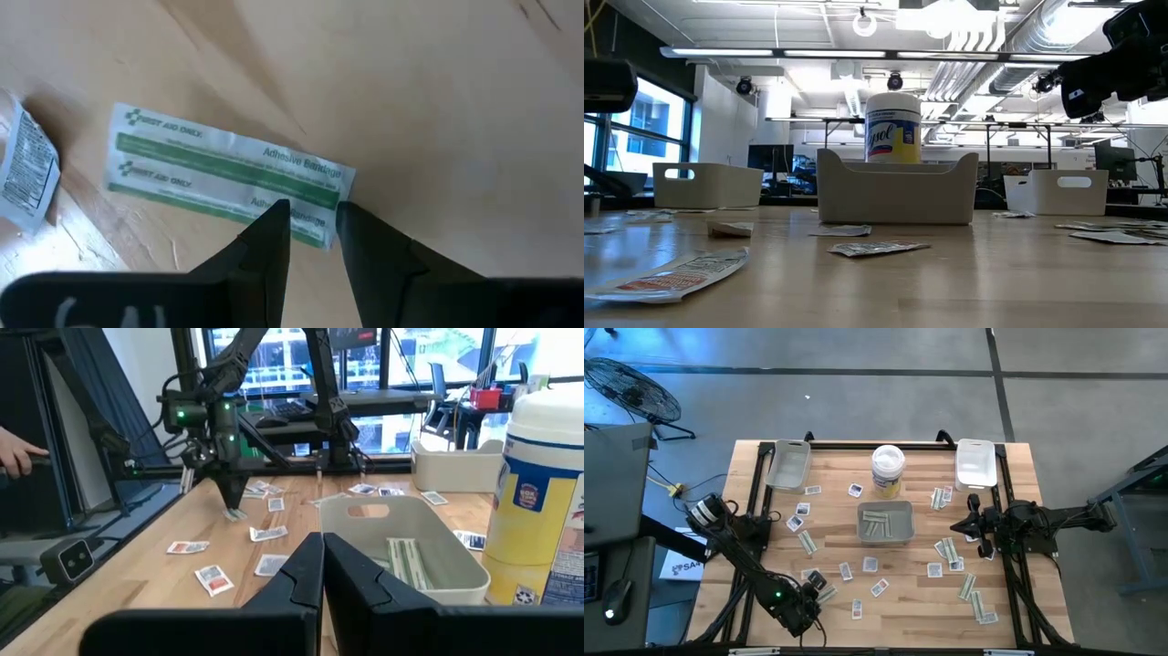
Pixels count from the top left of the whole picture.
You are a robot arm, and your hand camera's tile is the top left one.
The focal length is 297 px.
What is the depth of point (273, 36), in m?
0.092
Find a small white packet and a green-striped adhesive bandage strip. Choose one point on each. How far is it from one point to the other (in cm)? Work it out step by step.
Small white packet: at (22, 168), depth ≈ 12.6 cm
Green-striped adhesive bandage strip: at (219, 168), depth ≈ 10.5 cm
Gap in the image plane ≈ 9.0 cm
Depth gap = 12.6 - 10.5 = 2.1 cm
Straight-line distance = √(gap in the image plane² + depth gap²) = √(9.0² + 2.1²) = 9.2 cm
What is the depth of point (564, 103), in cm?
8.0
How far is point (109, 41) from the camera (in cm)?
10.5
